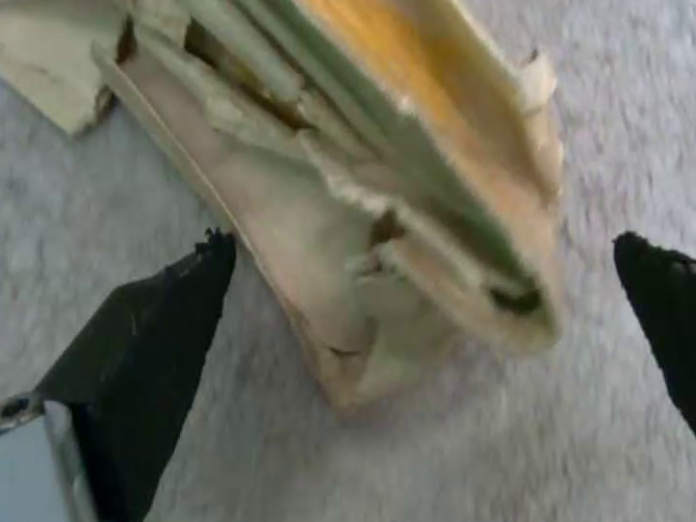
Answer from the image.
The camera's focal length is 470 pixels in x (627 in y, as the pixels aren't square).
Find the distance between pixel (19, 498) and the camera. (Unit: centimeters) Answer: 6
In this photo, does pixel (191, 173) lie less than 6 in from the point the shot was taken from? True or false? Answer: True.
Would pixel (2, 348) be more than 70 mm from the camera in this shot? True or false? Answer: True.
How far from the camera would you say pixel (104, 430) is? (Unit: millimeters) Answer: 75
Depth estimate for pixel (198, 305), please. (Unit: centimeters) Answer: 10
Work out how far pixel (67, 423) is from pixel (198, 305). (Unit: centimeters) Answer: 3
